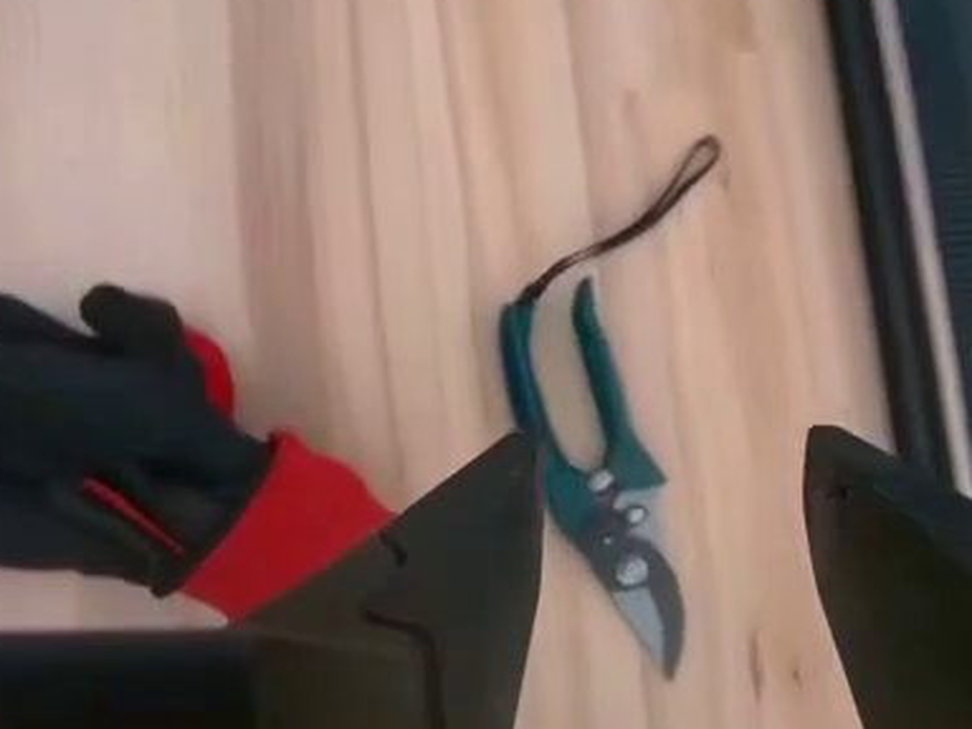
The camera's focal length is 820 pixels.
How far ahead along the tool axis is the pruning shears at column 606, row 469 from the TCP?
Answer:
Still 20.3 cm.
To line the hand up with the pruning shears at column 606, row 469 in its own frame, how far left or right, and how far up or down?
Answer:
Go 0.9 cm to the left and 12.2 cm down.
